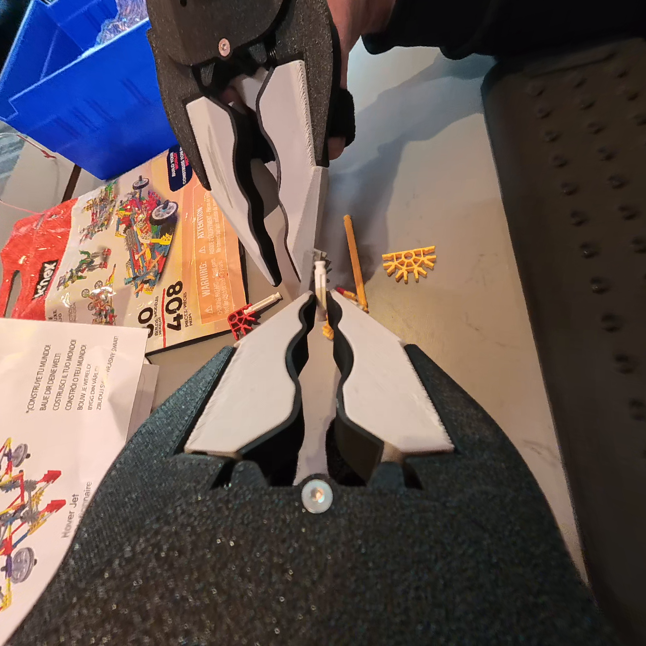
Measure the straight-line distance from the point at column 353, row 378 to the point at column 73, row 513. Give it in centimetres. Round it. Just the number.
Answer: 11
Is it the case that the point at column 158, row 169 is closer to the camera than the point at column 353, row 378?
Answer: No.
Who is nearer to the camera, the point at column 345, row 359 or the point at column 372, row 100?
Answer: point at column 345, row 359
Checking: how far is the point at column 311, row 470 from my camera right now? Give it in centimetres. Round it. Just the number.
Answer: 18
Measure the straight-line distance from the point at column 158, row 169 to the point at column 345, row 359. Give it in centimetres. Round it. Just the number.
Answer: 34
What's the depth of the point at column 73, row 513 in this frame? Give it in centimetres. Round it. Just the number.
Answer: 10
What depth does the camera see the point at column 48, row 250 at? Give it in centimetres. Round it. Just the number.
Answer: 34
